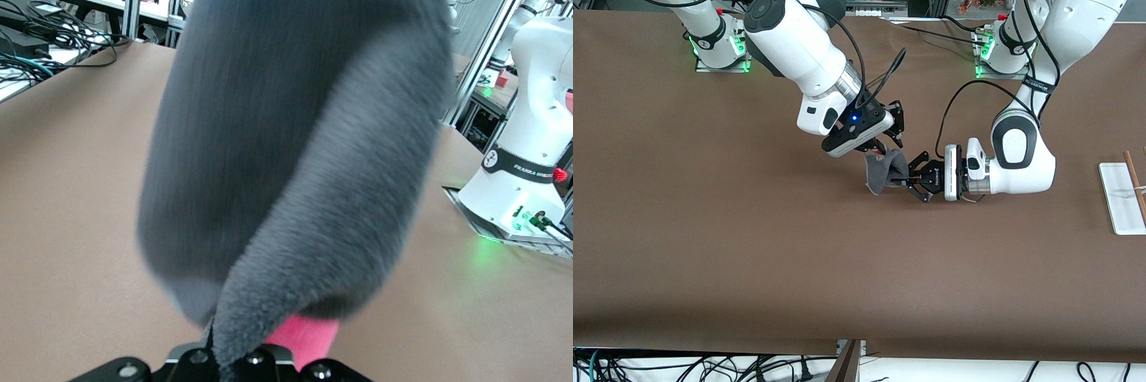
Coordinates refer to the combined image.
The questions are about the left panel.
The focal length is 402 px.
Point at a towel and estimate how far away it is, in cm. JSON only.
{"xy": [300, 130], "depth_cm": 13.1}
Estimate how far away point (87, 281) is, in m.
0.440
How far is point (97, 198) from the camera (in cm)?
57.3
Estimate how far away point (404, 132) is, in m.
0.116
